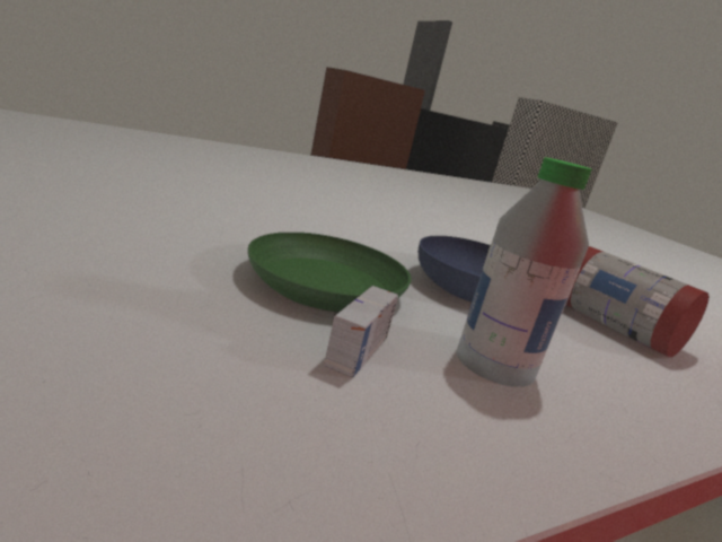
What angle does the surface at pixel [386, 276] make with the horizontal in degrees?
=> 46
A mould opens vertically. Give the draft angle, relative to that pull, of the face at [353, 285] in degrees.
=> 90
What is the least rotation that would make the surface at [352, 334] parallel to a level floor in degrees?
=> 90
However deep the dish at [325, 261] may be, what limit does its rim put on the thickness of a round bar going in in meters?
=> 0.139
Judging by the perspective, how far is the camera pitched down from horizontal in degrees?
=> 20
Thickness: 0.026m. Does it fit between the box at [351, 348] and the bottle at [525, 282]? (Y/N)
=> Y
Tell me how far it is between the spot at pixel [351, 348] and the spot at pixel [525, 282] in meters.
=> 0.119
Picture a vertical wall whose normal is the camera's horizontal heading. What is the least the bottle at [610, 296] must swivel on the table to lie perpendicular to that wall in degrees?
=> 42
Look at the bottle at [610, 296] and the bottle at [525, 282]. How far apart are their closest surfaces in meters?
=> 0.139
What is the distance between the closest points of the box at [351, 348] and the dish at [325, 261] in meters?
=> 0.006
